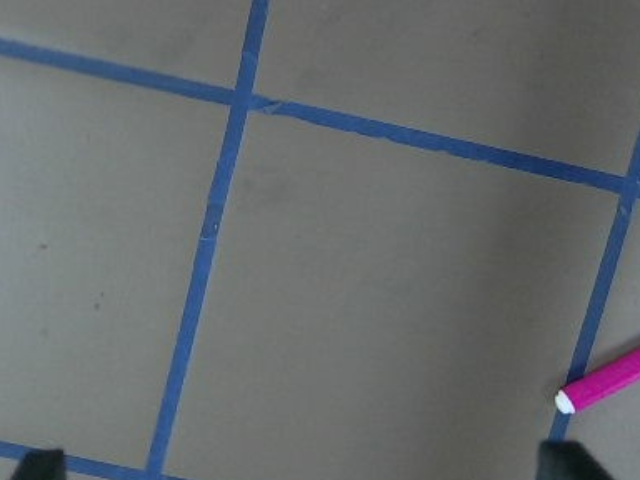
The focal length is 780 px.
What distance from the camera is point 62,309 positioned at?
43.0cm

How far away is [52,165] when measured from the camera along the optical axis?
0.410m

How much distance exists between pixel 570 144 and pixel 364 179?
0.114m

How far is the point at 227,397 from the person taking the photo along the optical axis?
1.487 ft

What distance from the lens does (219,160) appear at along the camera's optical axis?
0.419 m

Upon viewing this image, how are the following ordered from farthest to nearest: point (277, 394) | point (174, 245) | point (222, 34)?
point (277, 394), point (174, 245), point (222, 34)

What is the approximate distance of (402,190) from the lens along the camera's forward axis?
17.06 inches

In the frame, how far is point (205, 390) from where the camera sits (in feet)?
1.479

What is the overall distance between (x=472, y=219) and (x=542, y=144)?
55mm

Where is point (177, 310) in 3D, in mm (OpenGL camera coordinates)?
(-81, -40, -437)

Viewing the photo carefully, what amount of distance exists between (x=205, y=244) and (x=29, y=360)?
12.3cm

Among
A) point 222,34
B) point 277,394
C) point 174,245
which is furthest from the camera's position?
point 277,394

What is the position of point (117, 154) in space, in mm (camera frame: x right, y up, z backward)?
(-110, 46, -412)

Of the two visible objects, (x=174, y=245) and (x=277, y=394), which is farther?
(x=277, y=394)

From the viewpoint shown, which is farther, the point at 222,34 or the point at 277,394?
the point at 277,394

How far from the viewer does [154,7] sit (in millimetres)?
395

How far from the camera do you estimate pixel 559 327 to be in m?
0.463

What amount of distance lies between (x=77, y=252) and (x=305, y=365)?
14.5 cm

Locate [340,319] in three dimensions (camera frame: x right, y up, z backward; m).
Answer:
(0.011, -0.045, -0.449)

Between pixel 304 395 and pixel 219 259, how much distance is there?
95 millimetres

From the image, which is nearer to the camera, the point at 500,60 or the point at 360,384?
the point at 500,60

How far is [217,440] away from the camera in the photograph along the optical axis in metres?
0.459

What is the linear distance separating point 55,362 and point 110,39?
186 mm
